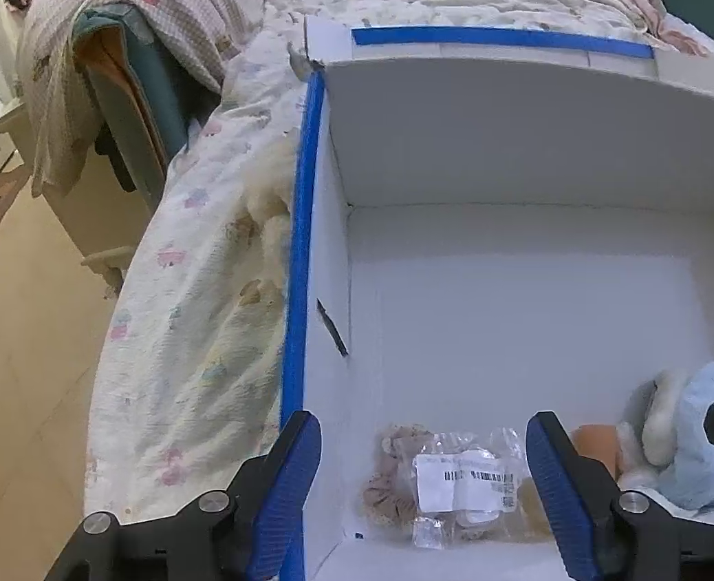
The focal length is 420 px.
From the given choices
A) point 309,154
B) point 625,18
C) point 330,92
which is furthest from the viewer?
point 625,18

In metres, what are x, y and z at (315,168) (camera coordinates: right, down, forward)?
(-0.018, -0.050, 0.171)

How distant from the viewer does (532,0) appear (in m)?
0.74

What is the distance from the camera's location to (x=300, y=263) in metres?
0.15

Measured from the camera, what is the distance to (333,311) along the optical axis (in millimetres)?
207

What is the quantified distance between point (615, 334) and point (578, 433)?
0.07 meters

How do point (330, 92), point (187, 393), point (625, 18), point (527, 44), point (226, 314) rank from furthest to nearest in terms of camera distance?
1. point (625, 18)
2. point (527, 44)
3. point (226, 314)
4. point (187, 393)
5. point (330, 92)

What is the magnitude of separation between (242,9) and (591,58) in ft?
1.71

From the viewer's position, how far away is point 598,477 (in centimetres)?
7.4

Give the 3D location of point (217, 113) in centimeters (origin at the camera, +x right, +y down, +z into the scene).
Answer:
(-17.3, -21.0, 46.0)

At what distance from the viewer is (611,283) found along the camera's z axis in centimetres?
24.8

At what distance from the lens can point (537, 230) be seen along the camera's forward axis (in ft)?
0.89

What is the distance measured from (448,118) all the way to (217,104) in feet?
1.36

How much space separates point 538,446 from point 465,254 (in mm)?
185

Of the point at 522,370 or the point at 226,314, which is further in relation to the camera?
the point at 226,314

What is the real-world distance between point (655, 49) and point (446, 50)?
24.7cm

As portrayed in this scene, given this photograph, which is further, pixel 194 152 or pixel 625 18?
pixel 625 18

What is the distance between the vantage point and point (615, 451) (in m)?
0.20

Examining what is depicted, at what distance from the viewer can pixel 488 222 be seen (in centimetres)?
27.8

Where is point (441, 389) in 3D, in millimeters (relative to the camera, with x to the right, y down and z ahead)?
(48, 58, 237)

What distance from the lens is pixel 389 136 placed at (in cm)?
22.9

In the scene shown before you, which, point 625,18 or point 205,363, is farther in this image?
point 625,18

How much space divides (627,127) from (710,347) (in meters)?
0.17
